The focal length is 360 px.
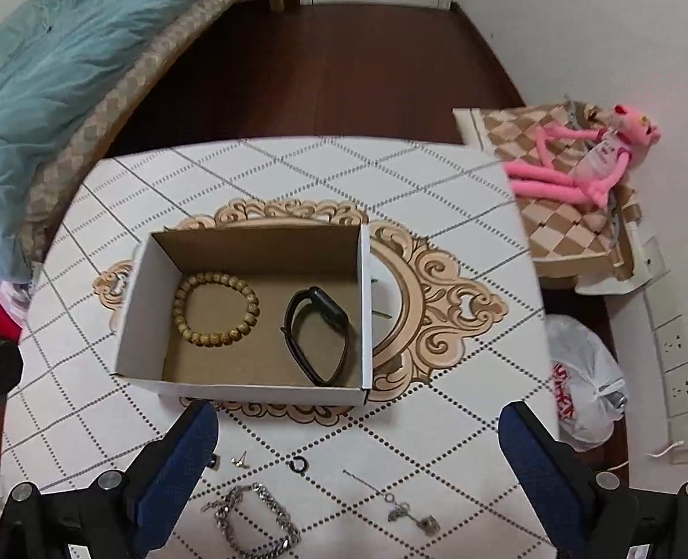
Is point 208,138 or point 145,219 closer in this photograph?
point 145,219

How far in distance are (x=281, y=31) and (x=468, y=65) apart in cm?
97.6

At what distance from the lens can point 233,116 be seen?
3.857ft

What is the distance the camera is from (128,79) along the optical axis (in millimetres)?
580

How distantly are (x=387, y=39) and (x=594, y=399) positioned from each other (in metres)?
1.735

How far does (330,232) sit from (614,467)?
79.3cm

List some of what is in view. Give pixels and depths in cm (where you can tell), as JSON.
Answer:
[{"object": "table", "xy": [80, 423], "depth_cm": 25.1}, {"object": "pin", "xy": [403, 511], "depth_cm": 22.4}, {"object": "watch band", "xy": [317, 335]}, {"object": "small earring", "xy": [241, 460], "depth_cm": 24.3}, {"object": "box", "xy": [146, 282], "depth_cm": 25.6}, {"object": "small black ring", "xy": [298, 464]}]

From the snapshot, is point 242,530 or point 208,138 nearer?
point 242,530

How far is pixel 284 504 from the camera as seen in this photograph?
228 mm

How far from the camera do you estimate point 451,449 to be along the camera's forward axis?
24.5 cm

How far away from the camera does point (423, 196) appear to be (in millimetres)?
363

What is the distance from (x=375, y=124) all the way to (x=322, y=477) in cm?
112.7

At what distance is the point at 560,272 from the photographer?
58.7 cm

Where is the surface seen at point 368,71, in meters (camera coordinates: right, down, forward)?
(0.093, -0.875, 1.313)

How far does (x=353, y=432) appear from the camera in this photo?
0.254 m

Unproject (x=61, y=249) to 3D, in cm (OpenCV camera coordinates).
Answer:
(-35.9, -4.5, 34.8)

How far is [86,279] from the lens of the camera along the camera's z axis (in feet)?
1.070

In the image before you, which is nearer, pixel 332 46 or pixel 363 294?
pixel 363 294
